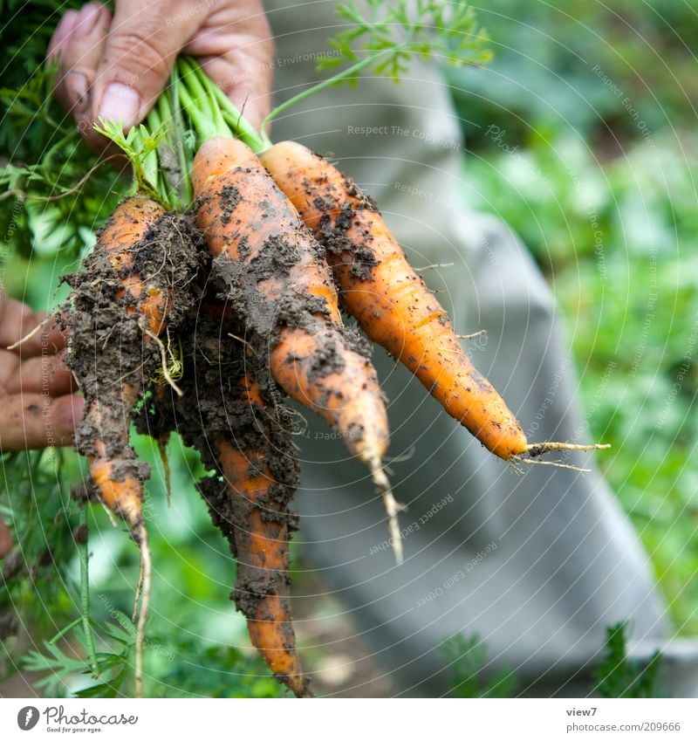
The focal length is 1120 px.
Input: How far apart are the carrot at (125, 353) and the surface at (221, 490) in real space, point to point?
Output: 7.9 centimeters
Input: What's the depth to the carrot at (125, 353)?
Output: 44.0 centimeters
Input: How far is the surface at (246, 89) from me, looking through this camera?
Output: 52.1 centimeters
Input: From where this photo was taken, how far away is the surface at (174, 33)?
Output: 49.8 centimeters
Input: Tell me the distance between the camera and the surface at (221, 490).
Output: 48.3 centimeters
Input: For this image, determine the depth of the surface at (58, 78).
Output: 52.4 centimeters
